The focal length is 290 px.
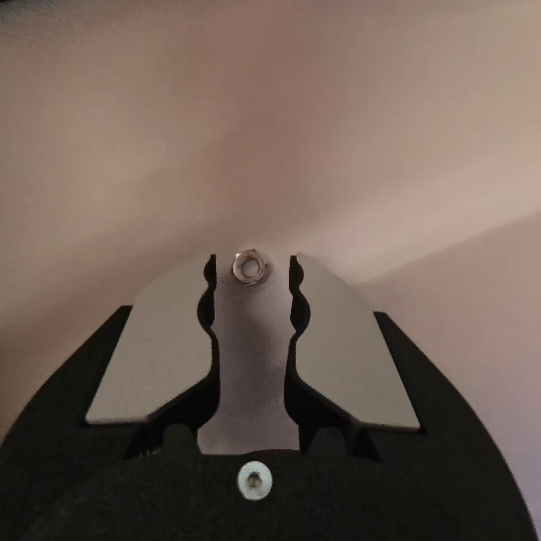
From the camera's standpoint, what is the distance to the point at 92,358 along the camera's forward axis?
7.1cm

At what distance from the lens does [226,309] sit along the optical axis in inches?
5.77

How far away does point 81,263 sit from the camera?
0.15 m

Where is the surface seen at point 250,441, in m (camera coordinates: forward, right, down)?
(0.141, -0.011, 0.084)

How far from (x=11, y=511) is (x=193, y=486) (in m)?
0.03

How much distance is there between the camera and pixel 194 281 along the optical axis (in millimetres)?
100

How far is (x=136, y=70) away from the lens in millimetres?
155

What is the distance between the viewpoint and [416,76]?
0.523 feet

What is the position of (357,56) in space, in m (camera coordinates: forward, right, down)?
(0.159, 0.044, -0.112)

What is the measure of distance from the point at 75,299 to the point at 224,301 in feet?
0.25

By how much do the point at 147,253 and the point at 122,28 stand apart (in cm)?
12.4

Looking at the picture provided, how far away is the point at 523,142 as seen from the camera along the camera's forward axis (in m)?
0.16

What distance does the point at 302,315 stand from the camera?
3.74 inches

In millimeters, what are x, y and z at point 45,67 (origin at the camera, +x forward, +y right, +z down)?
(154, -123, -110)

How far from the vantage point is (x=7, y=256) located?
0.14m

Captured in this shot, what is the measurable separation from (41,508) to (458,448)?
0.07 m
